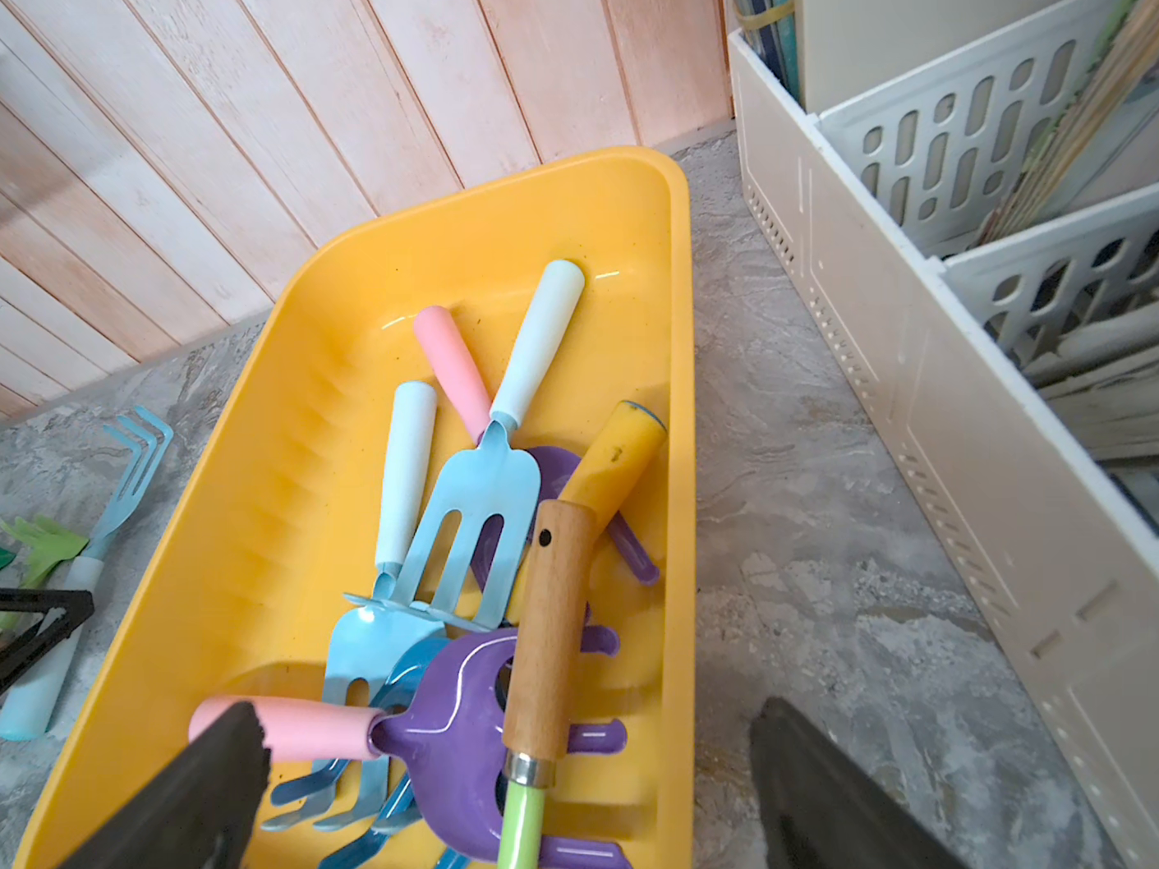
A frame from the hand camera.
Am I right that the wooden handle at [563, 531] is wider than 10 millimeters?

yes

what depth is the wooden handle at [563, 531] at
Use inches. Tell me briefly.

The distance from the camera to the wooden handle at [563, 531] is 8.1 inches.

